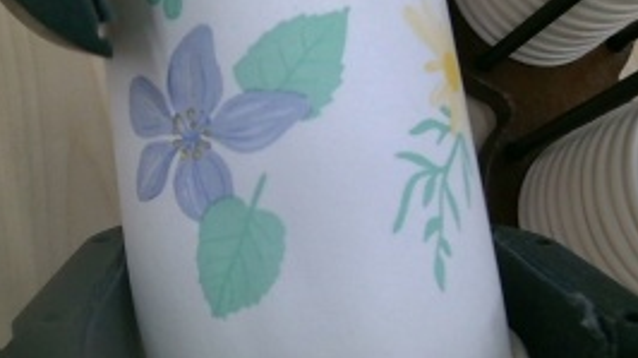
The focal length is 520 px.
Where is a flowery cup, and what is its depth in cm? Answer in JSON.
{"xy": [301, 215], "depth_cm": 5.5}
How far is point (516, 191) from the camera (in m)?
0.20
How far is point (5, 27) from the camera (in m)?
0.19
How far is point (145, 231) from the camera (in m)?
0.06
